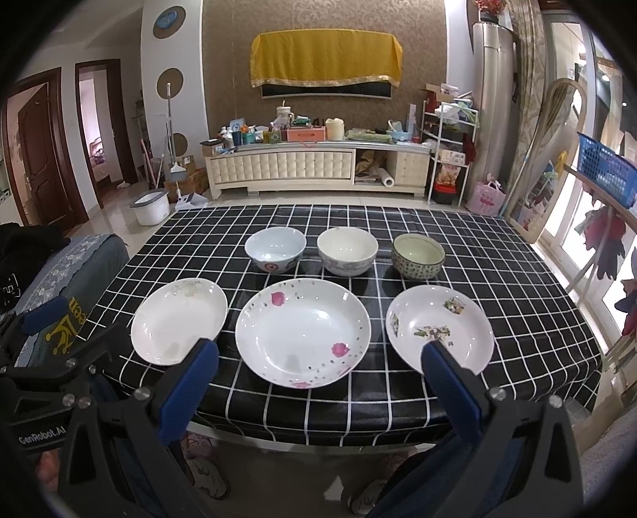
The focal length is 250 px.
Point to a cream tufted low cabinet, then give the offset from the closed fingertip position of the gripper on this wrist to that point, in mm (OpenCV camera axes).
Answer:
[314, 165], offset (-34, -795, 1518)

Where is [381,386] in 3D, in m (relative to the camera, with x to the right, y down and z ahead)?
(0.080, 0.148, 0.281)

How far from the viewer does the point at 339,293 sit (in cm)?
37.0

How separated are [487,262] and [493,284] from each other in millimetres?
80

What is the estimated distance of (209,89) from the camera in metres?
1.50

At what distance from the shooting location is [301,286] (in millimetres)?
388

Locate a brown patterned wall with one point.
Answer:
(326,14)

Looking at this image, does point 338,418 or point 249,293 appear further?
point 249,293

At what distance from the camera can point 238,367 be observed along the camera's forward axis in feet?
0.99

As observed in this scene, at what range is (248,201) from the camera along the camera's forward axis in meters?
1.74

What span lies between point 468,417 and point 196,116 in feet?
7.85

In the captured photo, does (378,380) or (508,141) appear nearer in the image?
(378,380)

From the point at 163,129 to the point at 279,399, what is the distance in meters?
2.46

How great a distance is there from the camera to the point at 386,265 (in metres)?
0.47

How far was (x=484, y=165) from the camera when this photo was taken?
145.3cm

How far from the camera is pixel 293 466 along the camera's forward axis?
0.49m

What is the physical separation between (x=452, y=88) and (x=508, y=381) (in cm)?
212.6

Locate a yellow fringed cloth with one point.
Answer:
[325, 59]

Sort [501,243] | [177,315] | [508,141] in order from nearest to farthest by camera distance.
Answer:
1. [177,315]
2. [501,243]
3. [508,141]

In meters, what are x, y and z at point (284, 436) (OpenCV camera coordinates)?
(-0.046, 0.218, 0.264)
